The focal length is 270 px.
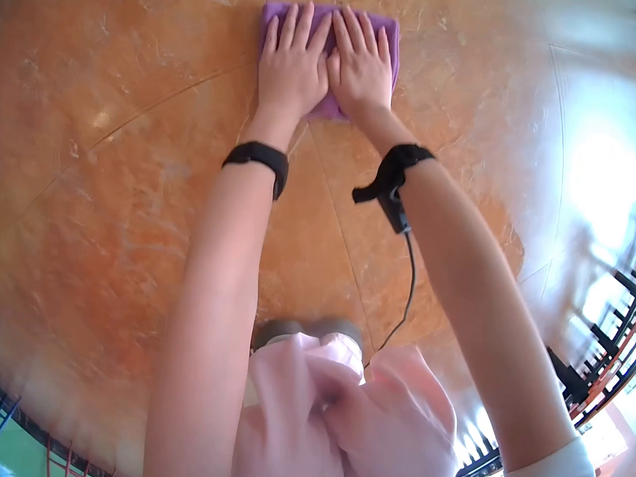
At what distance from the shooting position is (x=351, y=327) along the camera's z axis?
0.477 metres

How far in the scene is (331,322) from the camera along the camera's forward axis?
469mm

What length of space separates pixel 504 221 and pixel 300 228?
43.0 centimetres

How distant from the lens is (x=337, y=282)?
43.2cm

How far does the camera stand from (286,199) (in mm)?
359

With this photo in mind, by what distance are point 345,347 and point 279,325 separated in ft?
0.401

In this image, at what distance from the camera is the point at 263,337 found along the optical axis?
46.0cm

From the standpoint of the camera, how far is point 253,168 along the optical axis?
0.198 metres

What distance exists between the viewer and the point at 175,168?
0.314 m

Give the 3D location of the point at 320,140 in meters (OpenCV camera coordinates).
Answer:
(0.003, -0.128, 0.335)

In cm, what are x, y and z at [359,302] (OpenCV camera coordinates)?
(7.5, 11.6, 46.9)

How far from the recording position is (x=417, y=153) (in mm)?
221

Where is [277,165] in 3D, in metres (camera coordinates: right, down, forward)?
(-0.034, -0.061, 0.215)

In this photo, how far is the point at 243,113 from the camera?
0.993 ft
